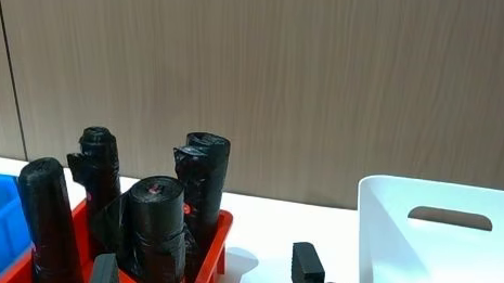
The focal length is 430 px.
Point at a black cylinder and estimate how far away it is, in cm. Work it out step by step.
Position in the image: (56, 268)
Endpoints: (30, 236), (73, 229)
Size in the image = √((73 - 30)² + (236 - 229)²) = 44 px
Actual size ≈ 3.7 cm
Depth = focal length × actual size / size in the image = 430 × 3.7 / 44 = 36.2 cm
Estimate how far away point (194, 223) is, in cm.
43.9
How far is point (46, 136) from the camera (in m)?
0.731
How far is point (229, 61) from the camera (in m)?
0.585
